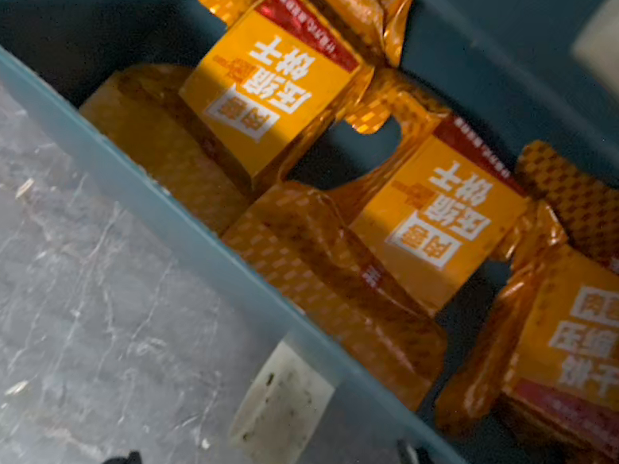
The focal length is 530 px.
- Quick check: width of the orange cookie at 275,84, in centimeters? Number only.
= 4.9
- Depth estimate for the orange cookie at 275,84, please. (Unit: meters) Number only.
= 0.154
